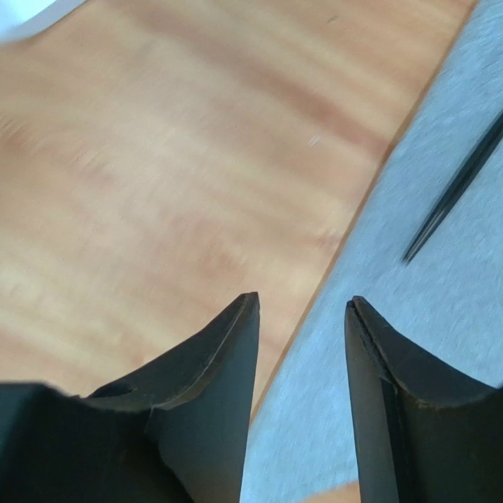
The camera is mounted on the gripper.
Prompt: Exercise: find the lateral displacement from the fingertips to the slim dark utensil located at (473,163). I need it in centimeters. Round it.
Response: 10 cm to the right.

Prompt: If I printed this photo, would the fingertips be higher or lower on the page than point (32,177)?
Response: Lower.

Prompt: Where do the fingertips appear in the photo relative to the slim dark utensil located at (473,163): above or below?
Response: Below.

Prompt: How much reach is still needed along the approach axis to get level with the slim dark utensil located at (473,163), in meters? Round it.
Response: 0.13 m.

